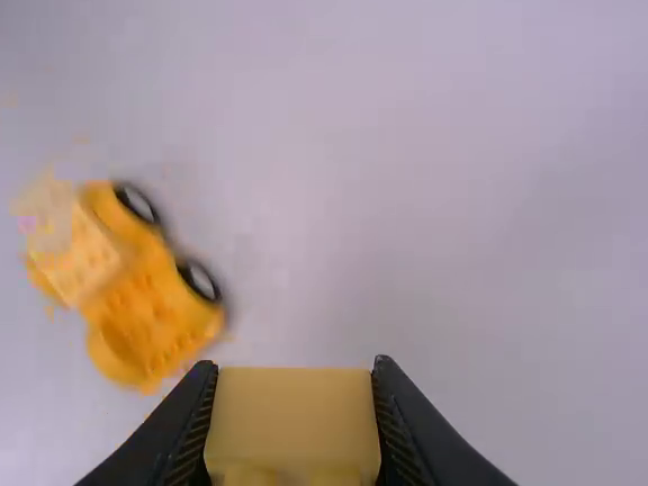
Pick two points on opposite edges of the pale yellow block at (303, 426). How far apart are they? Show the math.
True size ≈ 3.0 cm
Opposite edges: (211, 425), (376, 427)
Size in pixels = sqrt((376 - 211)^2 + (427 - 425)^2) = 165 px
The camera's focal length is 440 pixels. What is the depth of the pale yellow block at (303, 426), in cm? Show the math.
Depth = focal length * true size / size in pixels = 440 * 3.0 / 165 = 8.0 cm
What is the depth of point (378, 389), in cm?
8.2
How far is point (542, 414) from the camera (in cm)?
19.6
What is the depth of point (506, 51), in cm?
20.6
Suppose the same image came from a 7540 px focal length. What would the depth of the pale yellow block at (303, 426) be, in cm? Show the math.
Depth = focal length * true size / size in pixels = 7540 * 3.0 / 165 = 137.1 cm
